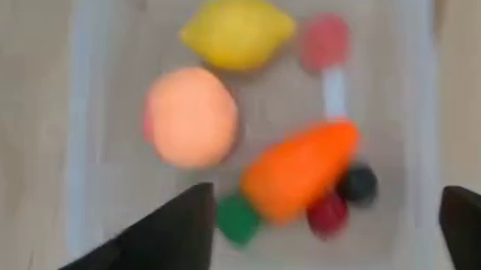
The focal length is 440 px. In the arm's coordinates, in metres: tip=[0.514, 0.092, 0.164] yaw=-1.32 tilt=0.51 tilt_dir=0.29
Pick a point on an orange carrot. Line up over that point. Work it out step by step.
Orange carrot: pixel (297, 170)
Going straight down, the gripper lands at: (308, 201)
Error right in the image ≈ -0.005 m
Error up in the image ≈ 0.016 m
Image right, in the arm's axes = (cos(yaw), sin(yaw)) = (cos(-1.32), sin(-1.32)) = (0.248, -0.969)
Image up, in the arm's axes = (-sin(yaw), cos(yaw)) = (0.969, 0.248)
Move = error right × image right + error up × image up = -0.005 × (0.248, -0.969) + 0.016 × (0.969, 0.248) = (0.014, 0.009) m
Goal = tip + move = (0.514, 0.092) + (0.014, 0.009) = (0.528, 0.101) m
Length of the move = √(0.014² + 0.009²) = 0.017 m
Already lined up (within 0.02 m)? 0.017 < 0.02, so yes
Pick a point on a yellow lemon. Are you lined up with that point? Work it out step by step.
Yellow lemon: pixel (237, 30)
Going straight down, the gripper lands at: (308, 201)
Error right in the image ≈ -0.037 m
Error up in the image ≈ 0.089 m
Image right, in the arm's axes = (cos(yaw), sin(yaw)) = (cos(-1.32), sin(-1.32)) = (0.248, -0.969)
Image up, in the arm's axes = (-sin(yaw), cos(yaw)) = (0.969, 0.248)
Move = error right × image right + error up × image up = -0.037 × (0.248, -0.969) + 0.089 × (0.969, 0.248) = (0.077, 0.058) m
Goal = tip + move = (0.514, 0.092) + (0.077, 0.058) = (0.591, 0.150) m
Length of the move = √(0.077² + 0.058²) = 0.096 m
Lined up (within 0.02 m)? 0.096 ≥ 0.02, so no
